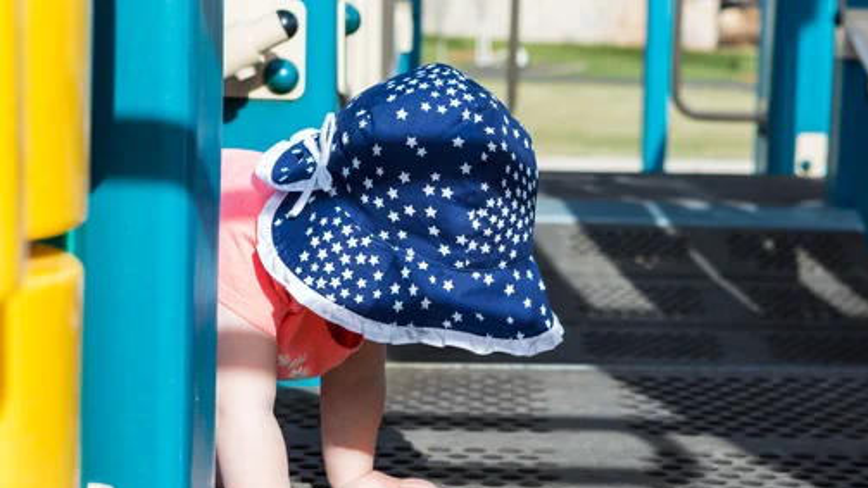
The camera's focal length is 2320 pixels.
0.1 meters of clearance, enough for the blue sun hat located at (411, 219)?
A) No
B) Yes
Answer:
A) No
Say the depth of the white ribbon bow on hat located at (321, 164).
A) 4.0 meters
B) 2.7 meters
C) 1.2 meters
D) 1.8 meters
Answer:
D) 1.8 meters
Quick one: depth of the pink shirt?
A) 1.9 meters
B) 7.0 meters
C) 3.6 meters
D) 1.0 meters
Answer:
A) 1.9 meters
